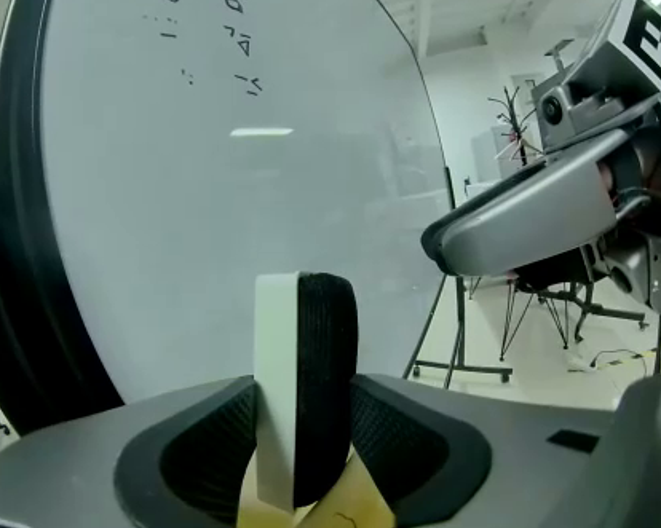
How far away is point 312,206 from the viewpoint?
0.17 metres

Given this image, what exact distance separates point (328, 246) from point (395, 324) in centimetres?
17.6

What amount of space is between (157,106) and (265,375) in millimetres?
137

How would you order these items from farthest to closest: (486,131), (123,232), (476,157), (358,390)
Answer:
(476,157), (486,131), (358,390), (123,232)

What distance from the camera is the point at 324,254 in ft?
0.61

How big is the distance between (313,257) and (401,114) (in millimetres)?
427

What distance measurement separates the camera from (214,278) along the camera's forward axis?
0.362 feet

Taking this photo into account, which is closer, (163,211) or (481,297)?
(163,211)

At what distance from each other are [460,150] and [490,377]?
2.79 m

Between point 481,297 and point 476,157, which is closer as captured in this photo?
point 481,297

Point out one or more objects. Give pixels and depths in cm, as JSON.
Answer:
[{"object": "eraser", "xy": [305, 386], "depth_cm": 9.9}]

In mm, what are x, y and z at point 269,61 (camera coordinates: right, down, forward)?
(-43, -151, 142)

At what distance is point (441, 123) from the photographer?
2.81 m

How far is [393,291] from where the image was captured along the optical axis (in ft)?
1.01

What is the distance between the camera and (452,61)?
2.47m

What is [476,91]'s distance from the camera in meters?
2.50

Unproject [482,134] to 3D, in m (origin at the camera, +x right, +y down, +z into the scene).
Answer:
(1.922, -1.571, 2.535)

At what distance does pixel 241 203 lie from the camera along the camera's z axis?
0.12 metres
